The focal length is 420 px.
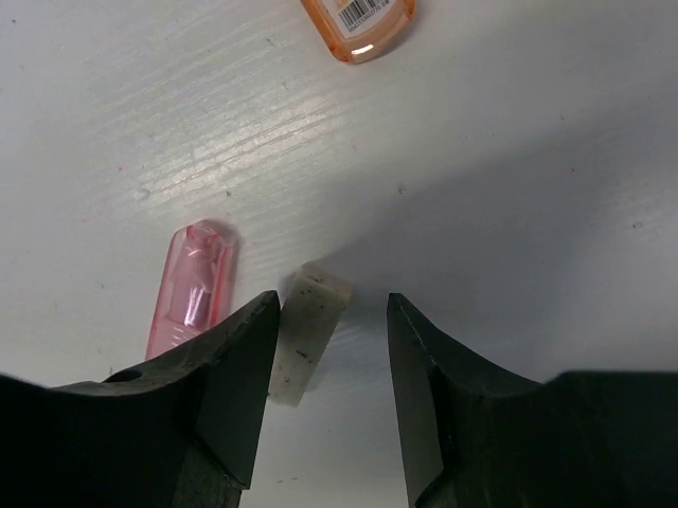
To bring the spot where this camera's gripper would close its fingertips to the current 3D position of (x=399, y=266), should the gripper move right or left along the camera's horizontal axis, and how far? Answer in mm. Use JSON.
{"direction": "right", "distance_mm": 24}

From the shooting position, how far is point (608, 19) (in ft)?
0.39

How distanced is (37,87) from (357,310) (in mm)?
137

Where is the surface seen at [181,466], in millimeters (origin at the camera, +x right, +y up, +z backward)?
(-27, -35, -68)

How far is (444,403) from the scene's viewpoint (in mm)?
64

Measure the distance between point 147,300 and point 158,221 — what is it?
0.111 ft

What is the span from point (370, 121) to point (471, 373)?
0.09 metres

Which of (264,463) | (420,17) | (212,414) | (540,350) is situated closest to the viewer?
(212,414)

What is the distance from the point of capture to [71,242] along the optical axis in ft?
0.53

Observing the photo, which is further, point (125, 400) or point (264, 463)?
point (264, 463)

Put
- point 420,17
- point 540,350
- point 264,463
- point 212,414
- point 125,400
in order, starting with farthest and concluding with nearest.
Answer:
point 264,463 → point 540,350 → point 420,17 → point 212,414 → point 125,400

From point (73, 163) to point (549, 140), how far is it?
0.540 feet

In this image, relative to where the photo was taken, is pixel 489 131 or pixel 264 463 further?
pixel 264 463

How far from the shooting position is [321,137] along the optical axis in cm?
13.7

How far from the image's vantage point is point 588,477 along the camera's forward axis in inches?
1.24

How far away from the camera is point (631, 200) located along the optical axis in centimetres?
13.2

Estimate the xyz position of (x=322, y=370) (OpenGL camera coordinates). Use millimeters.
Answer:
(-10, -48, -165)

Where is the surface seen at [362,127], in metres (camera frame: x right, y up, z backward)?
(0.005, 0.040, -0.134)

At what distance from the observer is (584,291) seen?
0.14m

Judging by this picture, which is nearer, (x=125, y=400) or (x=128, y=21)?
(x=125, y=400)

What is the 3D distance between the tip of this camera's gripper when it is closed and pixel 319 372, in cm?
3.3

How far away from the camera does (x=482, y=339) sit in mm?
153

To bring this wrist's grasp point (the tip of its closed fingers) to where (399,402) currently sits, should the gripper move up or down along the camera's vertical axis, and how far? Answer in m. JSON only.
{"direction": "down", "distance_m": 0.024}

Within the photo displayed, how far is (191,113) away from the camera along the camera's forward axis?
0.14m

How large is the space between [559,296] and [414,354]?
7.8cm

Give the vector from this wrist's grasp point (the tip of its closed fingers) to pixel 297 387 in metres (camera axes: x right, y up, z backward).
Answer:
(-0.014, -0.033, -0.009)

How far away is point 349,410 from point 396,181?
9.4cm
